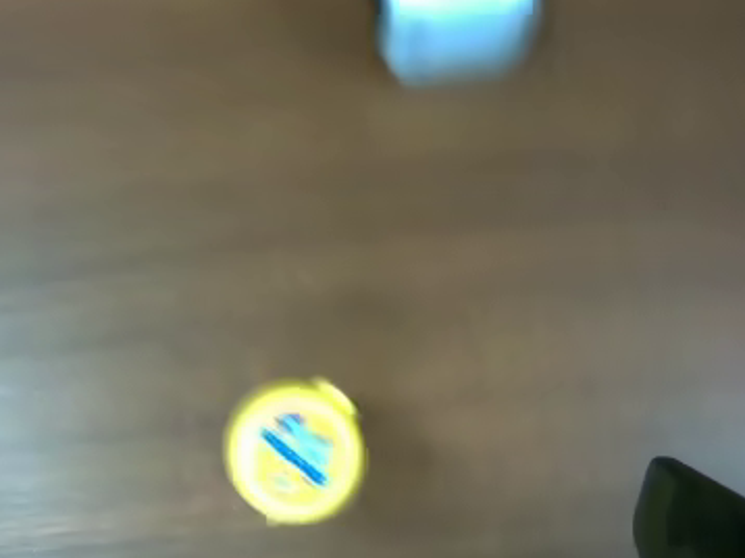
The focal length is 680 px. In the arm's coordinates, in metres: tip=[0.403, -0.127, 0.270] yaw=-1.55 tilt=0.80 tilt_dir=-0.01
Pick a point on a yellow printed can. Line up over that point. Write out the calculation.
Yellow printed can: at (296, 457)
Going straight down, the gripper lands at: (282, 499)
Gap right in the picture ≈ 0.006 m
Gap up in the picture ≈ 0.016 m
Picture right, in the arm's axes = (cos(yaw), sin(yaw)) = (cos(-1.55), sin(-1.55)) = (0.021, -1.000)
Picture up, in the arm's axes = (-sin(yaw), cos(yaw)) = (1.000, 0.021)
Move = gap right × picture right + gap up × picture up = 0.006 × (0.021, -1.000) + 0.016 × (1.000, 0.021) = (0.016, -0.006) m
Goal = tip + move = (0.403, -0.127) + (0.016, -0.006) = (0.419, -0.133) m
Length of the move = √(0.016² + (-0.006)²) = 0.017 m
Already lined up (within 0.02 m)? 0.017 < 0.02, so yes
